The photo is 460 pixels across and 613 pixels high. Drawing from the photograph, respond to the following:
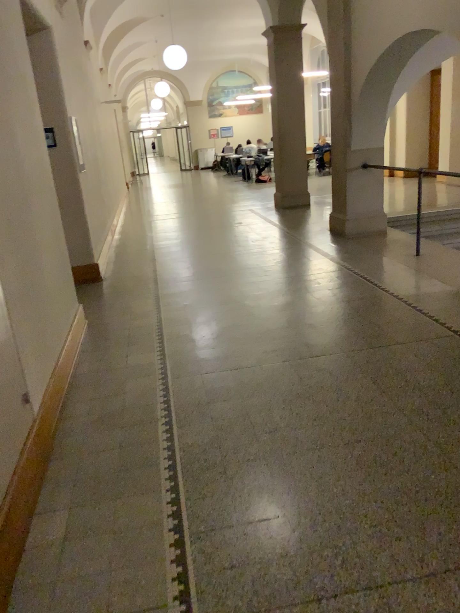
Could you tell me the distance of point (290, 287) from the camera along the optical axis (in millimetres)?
4980

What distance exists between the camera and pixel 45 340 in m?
3.00

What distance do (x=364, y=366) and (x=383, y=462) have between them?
995 mm

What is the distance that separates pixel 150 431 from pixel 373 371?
55.9 inches

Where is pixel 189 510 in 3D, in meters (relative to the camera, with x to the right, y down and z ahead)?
(-0.17, 0.88, 2.13)

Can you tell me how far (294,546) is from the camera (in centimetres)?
189

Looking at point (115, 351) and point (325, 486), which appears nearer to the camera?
point (325, 486)

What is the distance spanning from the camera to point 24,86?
9.36ft

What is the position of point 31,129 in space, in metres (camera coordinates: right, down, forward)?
(-1.14, -0.98, 2.91)

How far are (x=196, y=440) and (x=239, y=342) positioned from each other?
4.18ft

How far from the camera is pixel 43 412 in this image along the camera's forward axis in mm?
2752

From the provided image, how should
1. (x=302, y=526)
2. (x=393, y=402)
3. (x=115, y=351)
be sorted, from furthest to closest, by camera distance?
(x=115, y=351)
(x=393, y=402)
(x=302, y=526)

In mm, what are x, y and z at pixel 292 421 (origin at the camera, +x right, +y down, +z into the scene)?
(339, 651, 2713)

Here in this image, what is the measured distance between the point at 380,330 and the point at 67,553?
2.63m

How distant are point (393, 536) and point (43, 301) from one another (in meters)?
2.22

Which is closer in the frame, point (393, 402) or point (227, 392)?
point (393, 402)

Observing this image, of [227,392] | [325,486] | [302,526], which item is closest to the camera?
[302,526]

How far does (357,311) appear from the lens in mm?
4203

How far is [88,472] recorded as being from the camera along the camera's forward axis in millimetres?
2447

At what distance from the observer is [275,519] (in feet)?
6.65

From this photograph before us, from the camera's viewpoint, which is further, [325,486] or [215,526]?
[325,486]

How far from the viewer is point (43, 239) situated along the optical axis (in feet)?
10.6

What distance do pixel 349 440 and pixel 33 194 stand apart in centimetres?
222
